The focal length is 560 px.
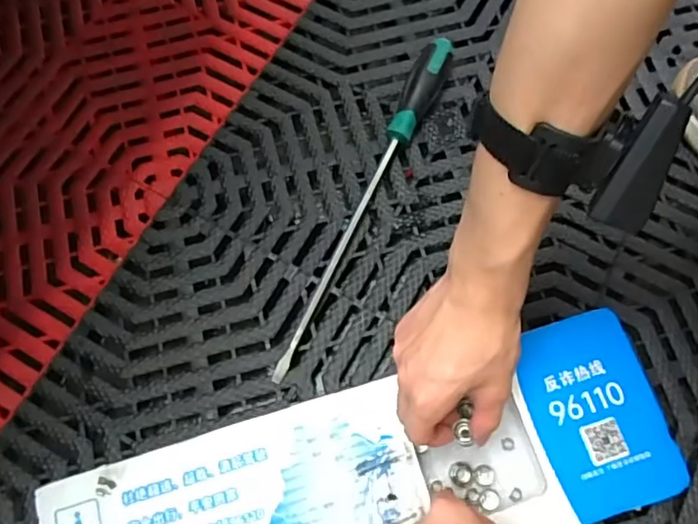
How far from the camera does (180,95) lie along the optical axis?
57.7cm

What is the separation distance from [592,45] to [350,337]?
319mm

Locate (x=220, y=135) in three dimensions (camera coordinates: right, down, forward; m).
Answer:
(-0.128, -0.127, 0.562)

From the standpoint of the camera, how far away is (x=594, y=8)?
23.1cm

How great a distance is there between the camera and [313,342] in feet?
1.637

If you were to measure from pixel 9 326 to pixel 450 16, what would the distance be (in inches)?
21.29

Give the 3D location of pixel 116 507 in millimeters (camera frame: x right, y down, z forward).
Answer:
(-177, 186, 427)

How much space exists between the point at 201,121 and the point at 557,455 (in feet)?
1.470

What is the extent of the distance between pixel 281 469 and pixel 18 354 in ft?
0.847

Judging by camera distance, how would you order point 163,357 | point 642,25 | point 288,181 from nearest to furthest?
point 642,25 → point 163,357 → point 288,181

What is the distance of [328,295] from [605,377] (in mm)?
242

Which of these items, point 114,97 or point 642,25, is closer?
point 642,25

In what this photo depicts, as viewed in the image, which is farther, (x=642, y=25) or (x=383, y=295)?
(x=383, y=295)

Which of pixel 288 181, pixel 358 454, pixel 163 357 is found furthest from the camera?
pixel 288 181

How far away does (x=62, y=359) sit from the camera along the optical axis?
49.4 cm

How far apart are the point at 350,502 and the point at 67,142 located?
43.6 centimetres

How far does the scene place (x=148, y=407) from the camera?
1.571ft

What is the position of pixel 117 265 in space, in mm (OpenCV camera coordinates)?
(-214, 3, 518)

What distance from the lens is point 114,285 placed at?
1.683ft

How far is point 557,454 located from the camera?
44.0cm

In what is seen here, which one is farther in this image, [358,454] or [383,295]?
[383,295]

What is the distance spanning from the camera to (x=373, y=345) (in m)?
0.495

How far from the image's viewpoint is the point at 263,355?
0.493m
